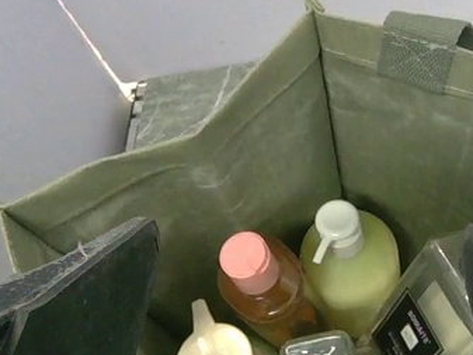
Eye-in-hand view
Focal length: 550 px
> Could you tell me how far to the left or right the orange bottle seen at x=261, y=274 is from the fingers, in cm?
3 centimetres to the left
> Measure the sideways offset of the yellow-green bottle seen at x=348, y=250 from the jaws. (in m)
0.02 metres to the right
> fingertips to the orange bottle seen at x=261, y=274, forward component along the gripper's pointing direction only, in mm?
84 millimetres
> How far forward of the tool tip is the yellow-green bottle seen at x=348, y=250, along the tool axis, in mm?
124 millimetres
